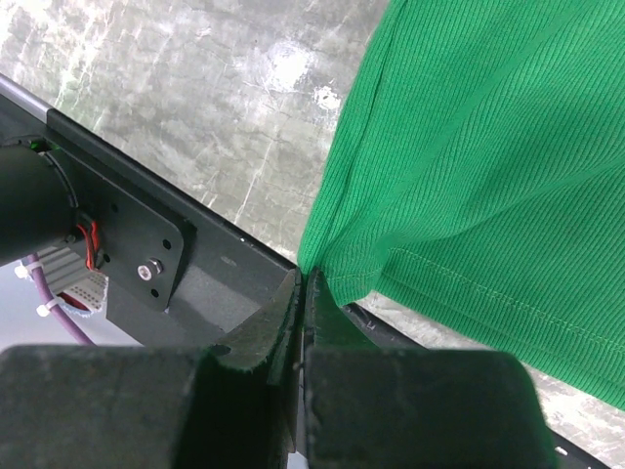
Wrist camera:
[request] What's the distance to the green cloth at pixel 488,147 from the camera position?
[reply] Approx. 139 millimetres.
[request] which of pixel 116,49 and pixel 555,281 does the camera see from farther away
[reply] Pixel 116,49.
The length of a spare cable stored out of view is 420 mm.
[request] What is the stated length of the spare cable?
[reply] 420 mm
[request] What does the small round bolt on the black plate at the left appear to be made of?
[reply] The bolt appears to be made of metal.
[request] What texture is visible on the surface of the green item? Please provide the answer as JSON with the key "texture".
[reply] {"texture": "ribbed"}
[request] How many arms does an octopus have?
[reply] An octopus has eight arms.
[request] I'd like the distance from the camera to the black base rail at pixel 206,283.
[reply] Approx. 227 millimetres.
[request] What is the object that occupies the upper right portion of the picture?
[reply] It is a piece of green cloth.
